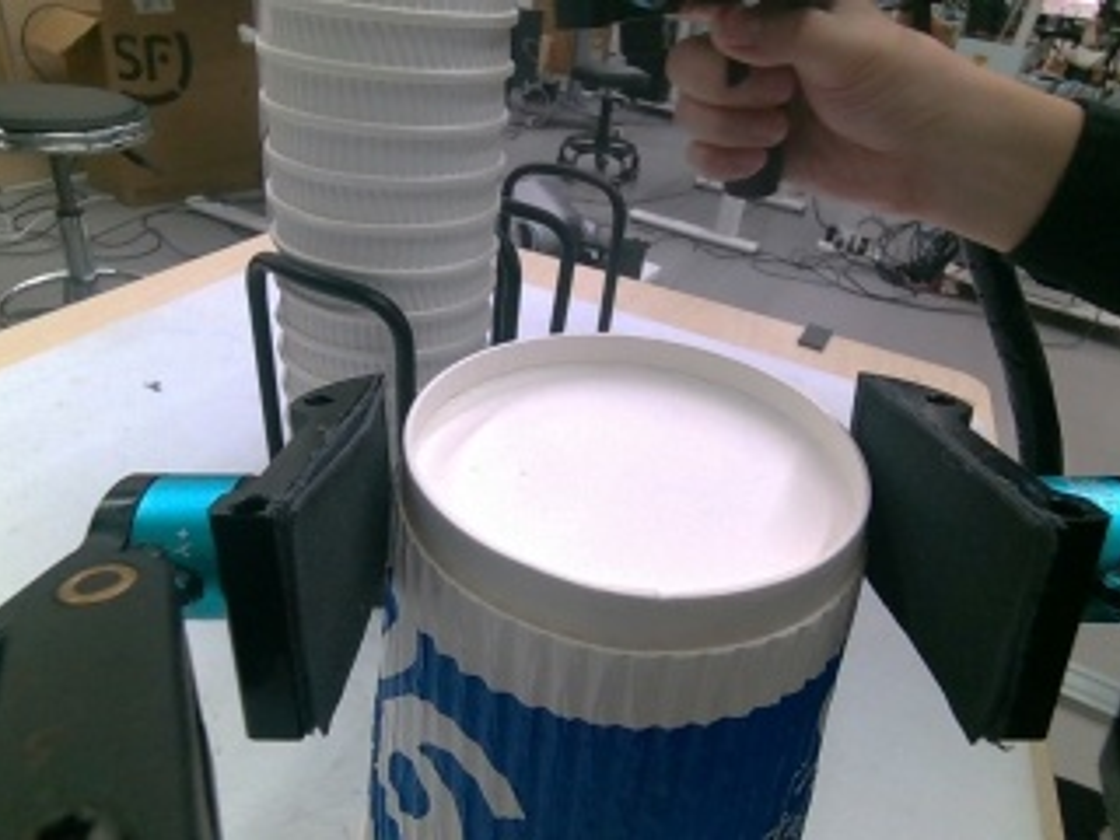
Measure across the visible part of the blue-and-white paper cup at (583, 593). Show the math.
Physical span ~ 5.2 cm
Edge pixels: (393, 575), (850, 620)
Span in pixels = sqrt((850 - 393)**2 + (620 - 575)**2) = 459 px
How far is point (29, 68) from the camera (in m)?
2.177
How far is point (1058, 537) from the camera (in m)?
0.066
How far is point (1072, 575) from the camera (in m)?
0.067
